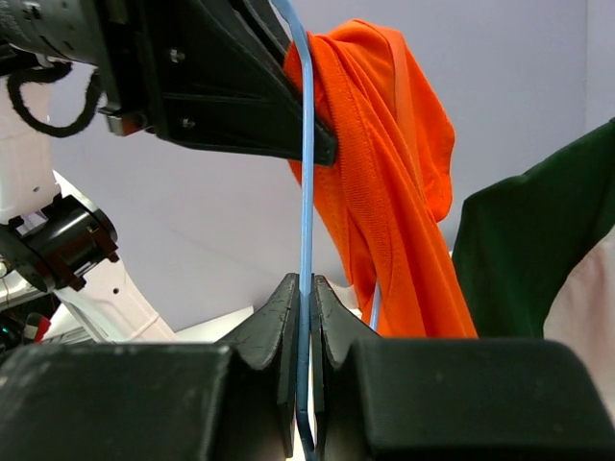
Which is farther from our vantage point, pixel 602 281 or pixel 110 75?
pixel 602 281

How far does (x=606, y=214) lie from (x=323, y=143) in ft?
1.121

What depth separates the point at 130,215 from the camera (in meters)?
0.688

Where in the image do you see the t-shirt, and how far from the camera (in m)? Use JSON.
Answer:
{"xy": [384, 154], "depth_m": 0.160}

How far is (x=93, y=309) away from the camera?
1.368 ft

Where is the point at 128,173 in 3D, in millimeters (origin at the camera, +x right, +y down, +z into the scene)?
(-304, -96, 651)

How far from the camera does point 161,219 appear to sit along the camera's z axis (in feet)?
2.290

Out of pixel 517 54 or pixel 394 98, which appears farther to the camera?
pixel 517 54

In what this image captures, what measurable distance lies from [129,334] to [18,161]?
0.721ft

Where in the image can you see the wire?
(307,144)

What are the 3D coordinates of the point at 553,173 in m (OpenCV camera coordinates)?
(0.233, -0.052, 0.350)

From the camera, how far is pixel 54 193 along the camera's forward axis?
38.8cm

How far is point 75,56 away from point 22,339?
98.7 centimetres

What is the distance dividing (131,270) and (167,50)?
2.199 ft

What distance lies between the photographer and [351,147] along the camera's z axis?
0.509 feet

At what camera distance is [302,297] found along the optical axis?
0.123 metres

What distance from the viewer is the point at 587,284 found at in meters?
0.390

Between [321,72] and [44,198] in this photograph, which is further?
[44,198]

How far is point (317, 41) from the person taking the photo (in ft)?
0.506
